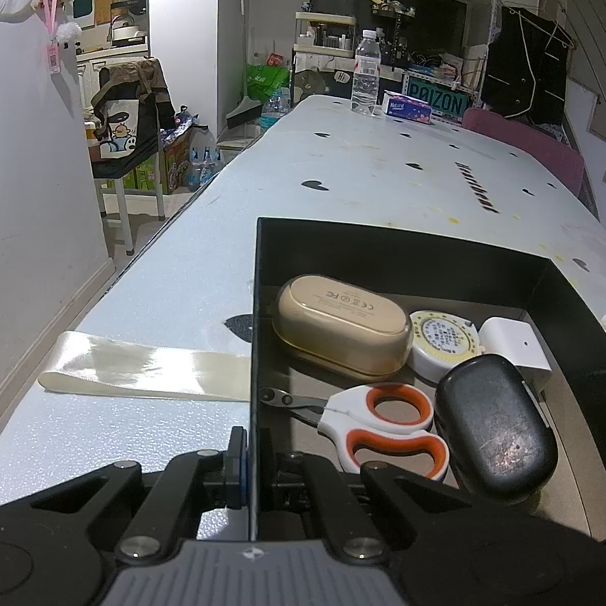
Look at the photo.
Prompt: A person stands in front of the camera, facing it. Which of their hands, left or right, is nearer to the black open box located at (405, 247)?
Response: Left

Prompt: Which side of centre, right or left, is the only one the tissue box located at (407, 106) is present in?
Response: Right

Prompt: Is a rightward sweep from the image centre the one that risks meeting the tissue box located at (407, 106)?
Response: Yes

